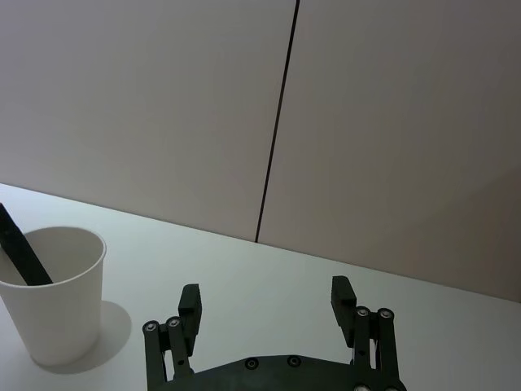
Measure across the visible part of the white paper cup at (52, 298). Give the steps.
Actual size: about 13.0 cm
Endpoints: (52, 227), (52, 365)
Apparent size = 365 - 227 = 138 px
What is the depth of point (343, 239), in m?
0.496
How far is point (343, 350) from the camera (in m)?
0.372
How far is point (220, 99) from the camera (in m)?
0.442
